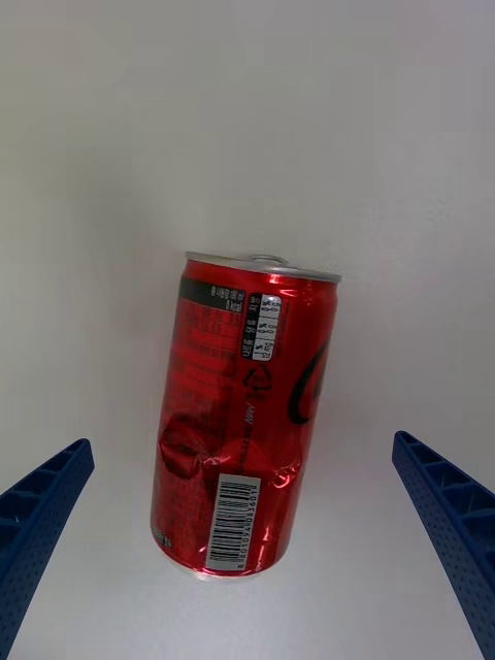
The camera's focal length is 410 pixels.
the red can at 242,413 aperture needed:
5.1 cm
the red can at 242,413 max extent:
11.3 cm
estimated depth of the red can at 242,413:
12.0 cm
